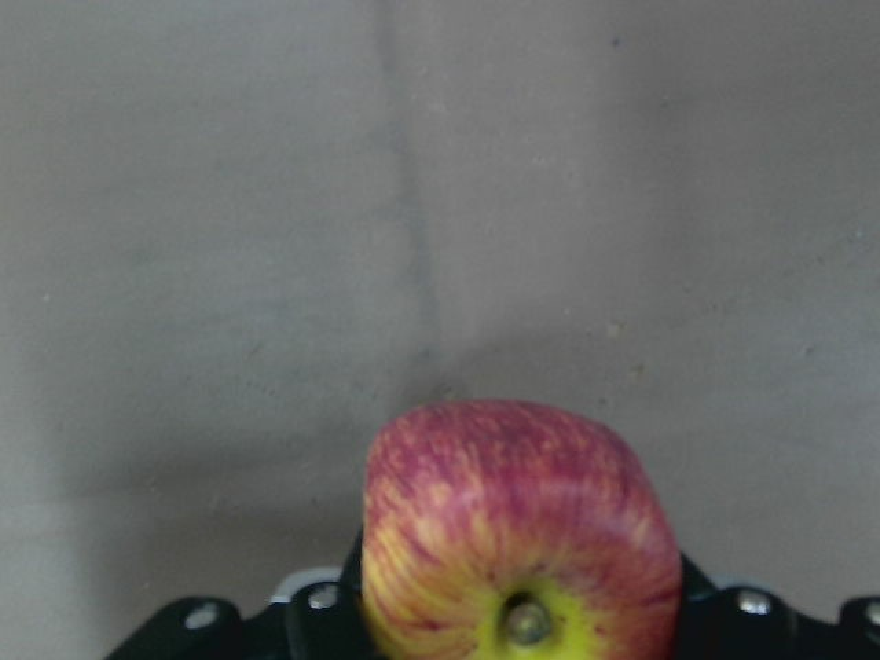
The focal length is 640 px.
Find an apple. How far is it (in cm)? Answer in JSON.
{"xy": [520, 542], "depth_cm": 10.7}
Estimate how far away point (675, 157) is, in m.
0.17
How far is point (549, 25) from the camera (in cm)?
17.0
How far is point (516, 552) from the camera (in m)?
0.11
